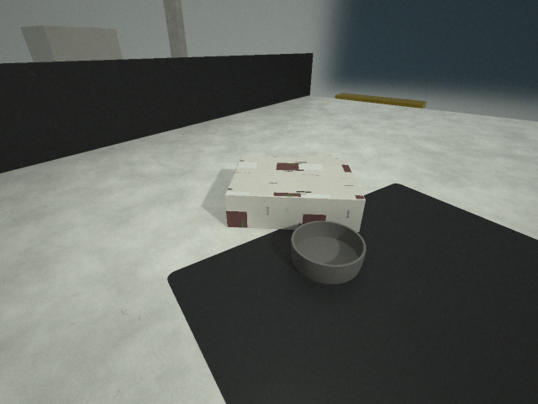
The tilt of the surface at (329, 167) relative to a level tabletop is 0 degrees.
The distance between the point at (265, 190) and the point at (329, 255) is 9.7 cm.
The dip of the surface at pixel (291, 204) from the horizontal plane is 90 degrees.
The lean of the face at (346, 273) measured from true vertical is 4 degrees.
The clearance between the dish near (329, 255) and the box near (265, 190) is 1.2 cm.
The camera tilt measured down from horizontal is 30 degrees.
